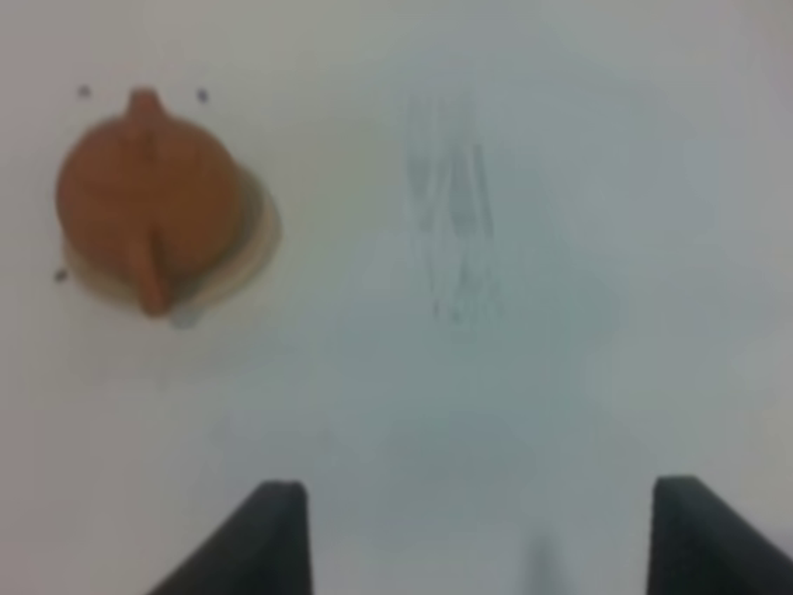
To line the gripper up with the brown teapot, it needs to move 135 millimeters to the left.
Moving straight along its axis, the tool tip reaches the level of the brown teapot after 294 millimeters.
